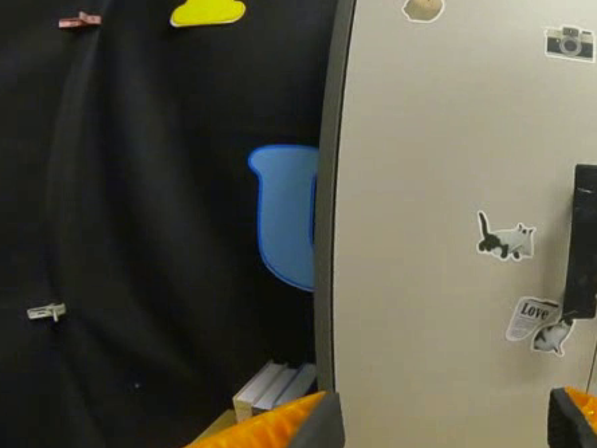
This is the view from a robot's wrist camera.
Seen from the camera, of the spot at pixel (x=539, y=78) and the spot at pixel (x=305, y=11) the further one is the spot at pixel (x=305, y=11).
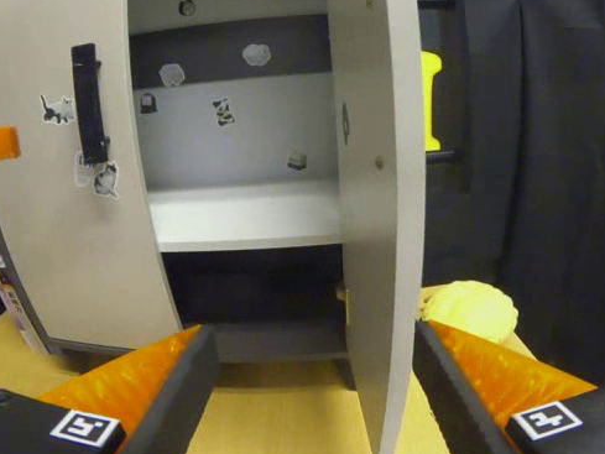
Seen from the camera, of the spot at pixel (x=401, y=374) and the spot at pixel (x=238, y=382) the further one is the spot at pixel (x=238, y=382).
